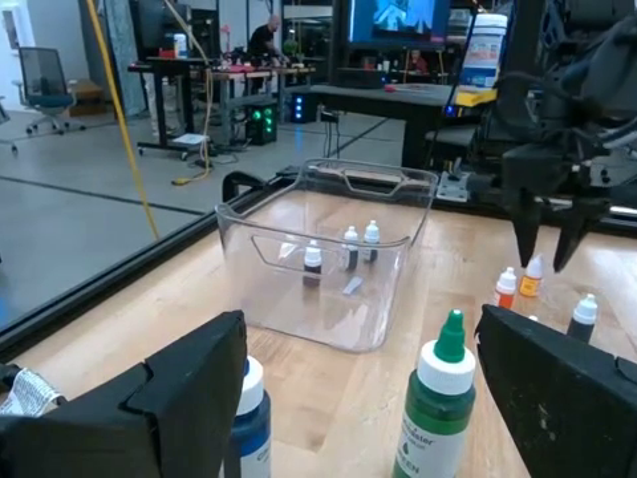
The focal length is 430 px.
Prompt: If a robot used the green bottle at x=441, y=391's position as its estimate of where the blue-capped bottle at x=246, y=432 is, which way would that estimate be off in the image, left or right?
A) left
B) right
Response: B) right

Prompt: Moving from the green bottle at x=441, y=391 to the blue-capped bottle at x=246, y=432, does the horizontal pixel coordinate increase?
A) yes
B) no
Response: B) no

